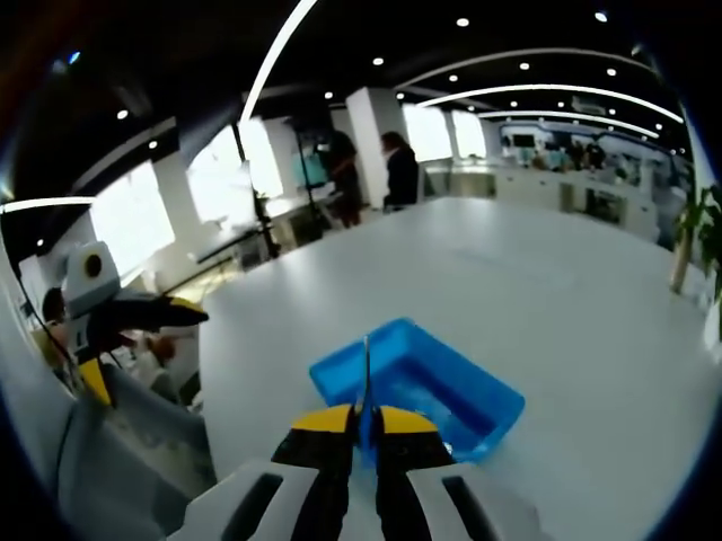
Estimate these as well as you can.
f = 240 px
Q1. How far does the surface at (x=181, y=285) lie from the point of view of this shot?
A1. 325.0 centimetres

Q2. how far away is the surface at (x=210, y=242) from the camera in this shot
A2. 79.3 centimetres

Q3. Any idea how far the surface at (x=522, y=400) is from the surface at (x=210, y=242)?
A3. 101.2 centimetres

Q4. which is deeper the surface at (x=329, y=249) or the surface at (x=295, y=124)
A4. the surface at (x=295, y=124)

Q5. Find the depth of the surface at (x=274, y=411).
A5. 24.4 centimetres

Q6. Does the camera see the surface at (x=522, y=400) from a shorter distance than the surface at (x=458, y=337)? Return a boolean.
A6. true

